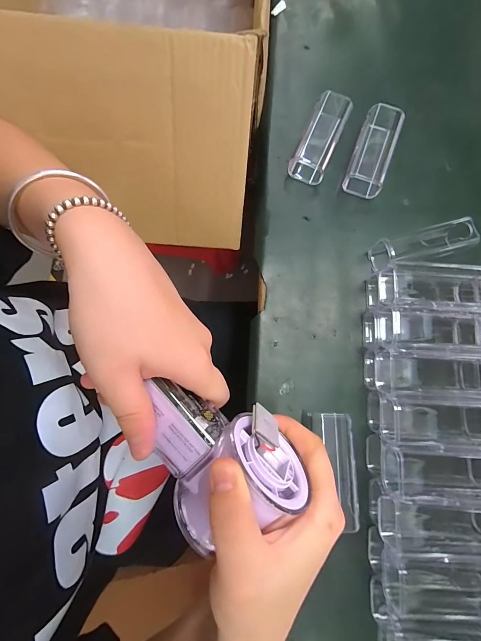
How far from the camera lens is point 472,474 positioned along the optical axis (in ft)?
0.951

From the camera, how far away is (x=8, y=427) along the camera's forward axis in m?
0.177

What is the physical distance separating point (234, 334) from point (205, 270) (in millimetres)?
626

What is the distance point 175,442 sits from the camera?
0.557ft

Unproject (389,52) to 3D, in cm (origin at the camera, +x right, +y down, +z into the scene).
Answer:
(18.8, -33.6, 37.5)

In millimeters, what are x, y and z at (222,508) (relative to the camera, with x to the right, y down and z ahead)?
(-8, 83, 131)

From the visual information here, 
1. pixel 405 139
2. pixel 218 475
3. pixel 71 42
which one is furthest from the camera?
pixel 405 139

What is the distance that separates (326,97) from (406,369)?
31.4 cm

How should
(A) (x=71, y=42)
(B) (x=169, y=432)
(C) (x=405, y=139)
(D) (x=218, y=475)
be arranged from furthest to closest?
(C) (x=405, y=139)
(A) (x=71, y=42)
(B) (x=169, y=432)
(D) (x=218, y=475)

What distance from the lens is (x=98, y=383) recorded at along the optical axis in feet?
0.487

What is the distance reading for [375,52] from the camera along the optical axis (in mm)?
378

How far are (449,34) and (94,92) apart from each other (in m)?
0.447

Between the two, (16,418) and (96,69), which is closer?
(16,418)

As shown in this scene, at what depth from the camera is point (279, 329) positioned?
0.319m

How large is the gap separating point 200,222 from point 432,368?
0.297 metres

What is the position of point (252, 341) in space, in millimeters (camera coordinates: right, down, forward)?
(13, 22, 316)

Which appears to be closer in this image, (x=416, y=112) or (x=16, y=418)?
(x=16, y=418)

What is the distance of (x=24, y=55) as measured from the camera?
10.74 inches

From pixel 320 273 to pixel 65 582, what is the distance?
333 mm

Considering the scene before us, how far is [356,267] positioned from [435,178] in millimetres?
142

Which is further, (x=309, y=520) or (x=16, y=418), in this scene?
(x=16, y=418)

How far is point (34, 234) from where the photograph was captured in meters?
0.210

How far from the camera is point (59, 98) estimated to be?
293mm
